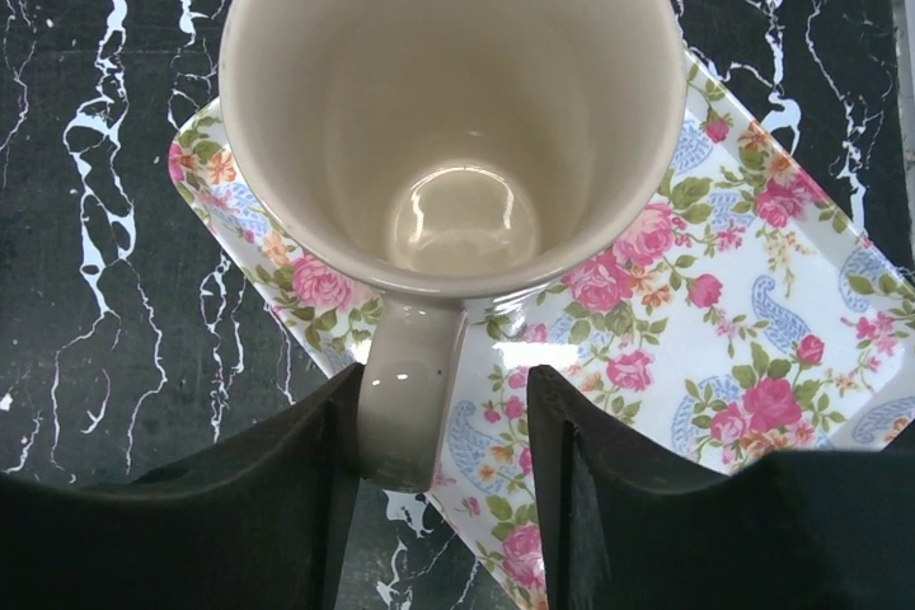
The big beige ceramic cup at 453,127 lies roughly 7.6 centimetres from the fingertips.
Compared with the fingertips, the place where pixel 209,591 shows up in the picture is lower.
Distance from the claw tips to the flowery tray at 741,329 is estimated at 15.8 centimetres.
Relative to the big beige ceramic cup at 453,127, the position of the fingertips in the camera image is lower.
